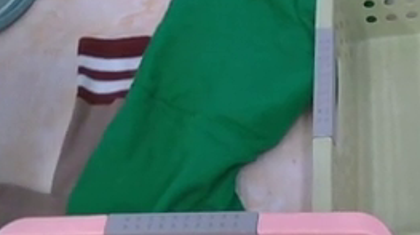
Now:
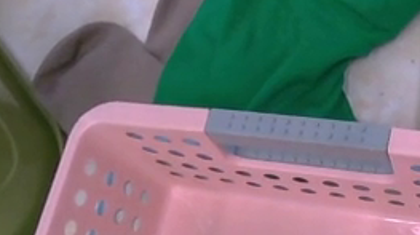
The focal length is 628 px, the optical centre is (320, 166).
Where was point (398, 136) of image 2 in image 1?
[265, 219]
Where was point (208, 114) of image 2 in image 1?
[107, 219]
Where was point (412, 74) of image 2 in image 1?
[295, 172]
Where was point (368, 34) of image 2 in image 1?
[252, 142]
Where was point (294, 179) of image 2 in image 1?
out of view
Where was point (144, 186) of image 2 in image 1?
out of view
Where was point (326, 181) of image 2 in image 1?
out of view
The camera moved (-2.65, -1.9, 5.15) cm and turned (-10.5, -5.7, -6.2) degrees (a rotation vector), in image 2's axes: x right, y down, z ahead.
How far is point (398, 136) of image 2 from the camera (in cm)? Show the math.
In image 1: (265, 219)
Lens distortion: small
Corrected for the turn = (265, 219) rotated by (10.5, 5.7, 6.2) degrees = (328, 101)
Shift in x = 328 - 398 = -70 px
Pixels from centre = 328 - 320 = 8 px
Depth = (focal length * move right - pixels from centre * move ahead) / shift = (628 * (-2.65) - 8 * 5.15) / (-70) = (-1664.2 - 41.2) / (-70) = -1705.4 / (-70) = 24.4 cm
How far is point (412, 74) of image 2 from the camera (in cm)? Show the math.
In image 1: (295, 172)
Lens distortion: small
Corrected for the turn = (295, 172) rotated by (10.5, 5.7, 6.2) degrees = (363, 57)
Shift in x = 363 - 412 = -49 px
Pixels from centre = 363 - 320 = 43 px
Depth = (focal length * move right - pixels from centre * move ahead) / shift = (628 * (-2.65) - 43 * 5.15) / (-49) = (-1664.2 - 221.45) / (-49) = -1885.65 / (-49) = 38.5 cm
